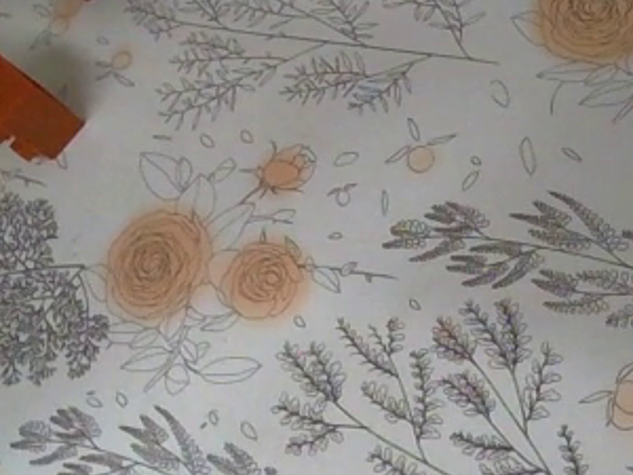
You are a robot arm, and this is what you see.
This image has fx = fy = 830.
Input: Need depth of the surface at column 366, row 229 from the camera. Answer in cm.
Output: 26.8 centimeters
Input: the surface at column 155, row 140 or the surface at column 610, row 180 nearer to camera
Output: the surface at column 610, row 180
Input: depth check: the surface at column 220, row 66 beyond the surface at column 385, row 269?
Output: yes
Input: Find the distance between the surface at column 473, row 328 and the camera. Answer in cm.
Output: 24.5 centimeters
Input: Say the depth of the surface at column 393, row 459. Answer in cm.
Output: 24.0 centimeters
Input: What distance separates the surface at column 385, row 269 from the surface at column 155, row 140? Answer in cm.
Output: 10.5 centimeters
